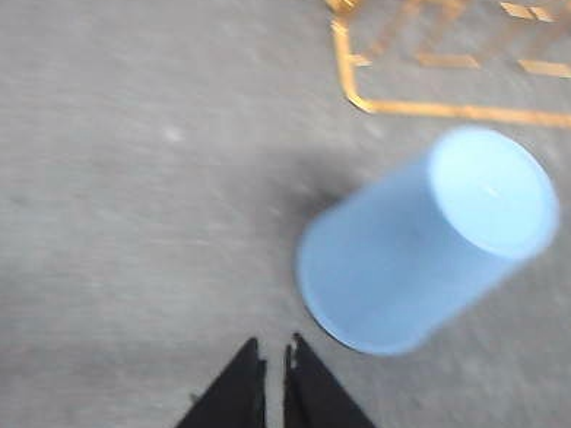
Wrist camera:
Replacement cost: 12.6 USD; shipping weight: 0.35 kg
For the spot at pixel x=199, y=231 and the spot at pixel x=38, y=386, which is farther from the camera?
The spot at pixel x=199, y=231
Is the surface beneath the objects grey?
Yes, it is.
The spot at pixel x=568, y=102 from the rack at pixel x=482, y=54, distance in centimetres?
7 cm
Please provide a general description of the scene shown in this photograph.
A plain blue cylindrical object, resembling an upturned cup, stands on a dull grey surface. Part of a yellow-orange frame with bars is visible in the upper right corner, and dark gripper fingers appear at the bottom edge. The image is somewhat blurry.
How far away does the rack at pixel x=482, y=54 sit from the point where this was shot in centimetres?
46 cm
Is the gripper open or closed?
Nearly closed
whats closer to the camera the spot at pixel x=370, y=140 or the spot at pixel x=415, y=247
The spot at pixel x=415, y=247
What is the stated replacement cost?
12.6 USD
